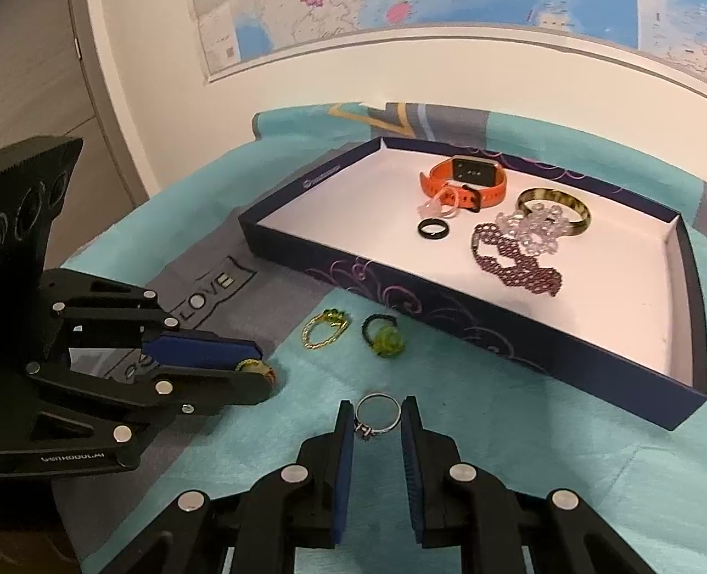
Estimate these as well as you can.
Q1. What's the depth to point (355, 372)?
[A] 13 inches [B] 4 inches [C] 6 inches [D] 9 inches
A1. C

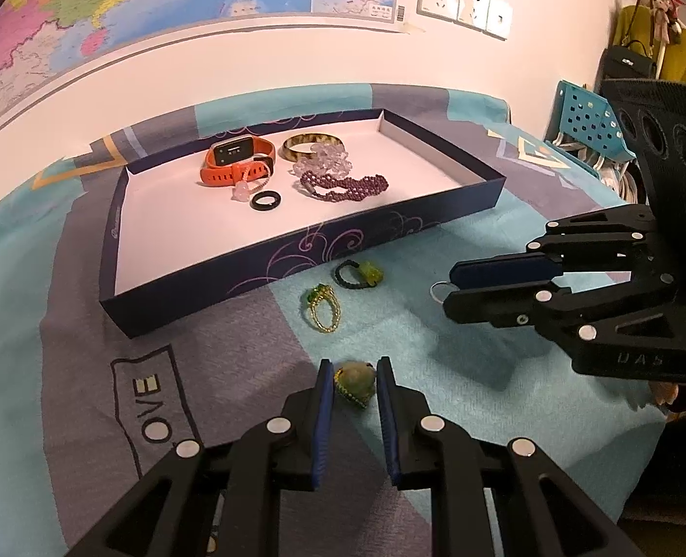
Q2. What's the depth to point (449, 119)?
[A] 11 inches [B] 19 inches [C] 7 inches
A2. B

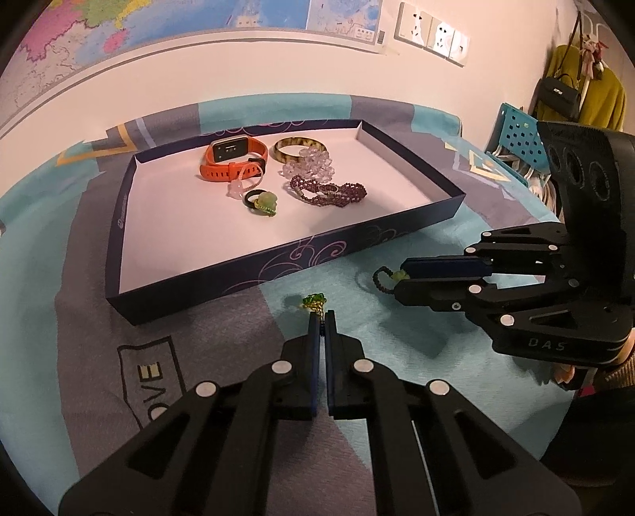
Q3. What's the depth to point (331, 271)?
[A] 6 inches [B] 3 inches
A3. A

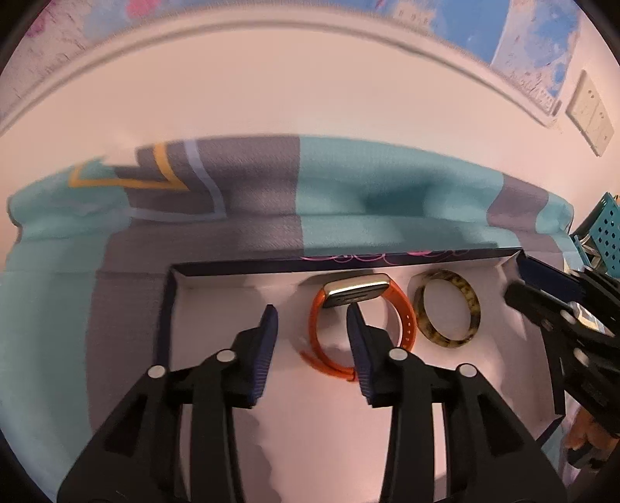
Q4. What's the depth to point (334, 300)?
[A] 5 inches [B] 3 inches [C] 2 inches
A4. A

